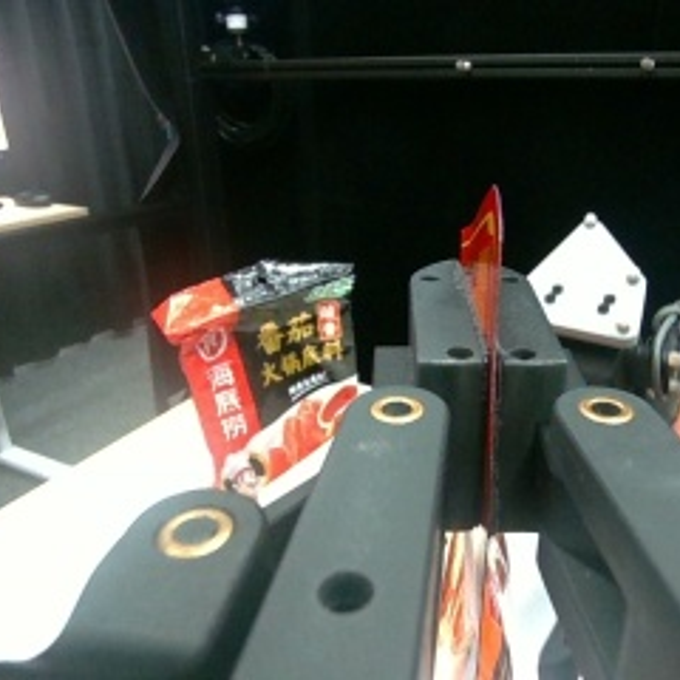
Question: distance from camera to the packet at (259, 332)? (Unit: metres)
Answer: approx. 0.459 metres

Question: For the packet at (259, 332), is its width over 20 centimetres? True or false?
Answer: false

